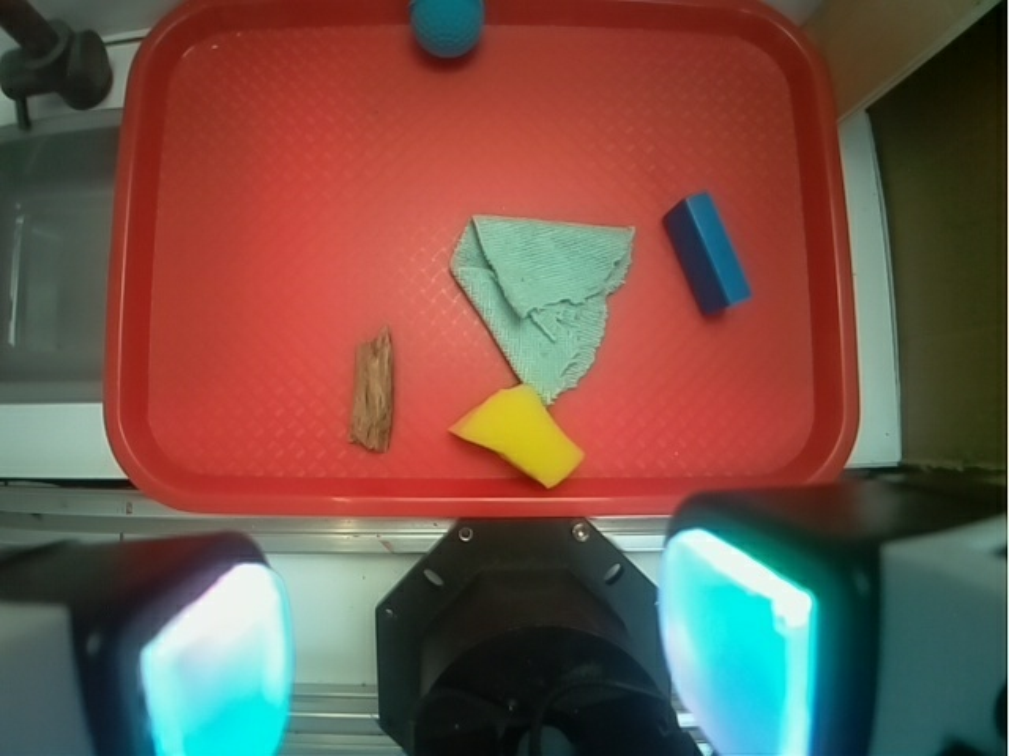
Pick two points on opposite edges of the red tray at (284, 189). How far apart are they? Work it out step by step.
True span ~ 40.3 cm
Opposite edges: (112, 258), (847, 258)
Span in the image = 847 - 112 = 735 px
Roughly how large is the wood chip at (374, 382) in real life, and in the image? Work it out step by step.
True span ~ 6.3 cm
Opposite edges: (369, 450), (379, 331)
Span in the image = sqrt((379 - 369)**2 + (450 - 331)**2) = 119 px
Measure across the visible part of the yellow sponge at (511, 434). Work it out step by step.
True span ~ 5.4 cm
Opposite edges: (484, 400), (552, 486)
Span in the image = sqrt((552 - 484)**2 + (486 - 400)**2) = 110 px
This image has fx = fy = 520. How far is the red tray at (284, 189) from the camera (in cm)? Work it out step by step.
Distance from the camera = focal length * true span / span in the image = 520 * 40.3 / 735 = 28.5 cm
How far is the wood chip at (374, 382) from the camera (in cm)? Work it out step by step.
Distance from the camera = focal length * true span / span in the image = 520 * 6.3 / 119 = 27.5 cm
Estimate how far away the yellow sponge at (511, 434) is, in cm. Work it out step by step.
Distance from the camera = focal length * true span / span in the image = 520 * 5.4 / 110 = 25.5 cm
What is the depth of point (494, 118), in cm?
29.1
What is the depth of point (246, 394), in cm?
28.1
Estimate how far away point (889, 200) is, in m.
0.31
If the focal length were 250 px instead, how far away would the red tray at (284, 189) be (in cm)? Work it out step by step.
Distance from the camera = focal length * true span / span in the image = 250 * 40.3 / 735 = 13.7 cm
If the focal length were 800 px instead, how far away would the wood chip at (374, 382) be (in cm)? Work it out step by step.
Distance from the camera = focal length * true span / span in the image = 800 * 6.3 / 119 = 42.4 cm
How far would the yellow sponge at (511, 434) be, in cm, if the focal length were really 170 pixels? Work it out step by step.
Distance from the camera = focal length * true span / span in the image = 170 * 5.4 / 110 = 8.3 cm
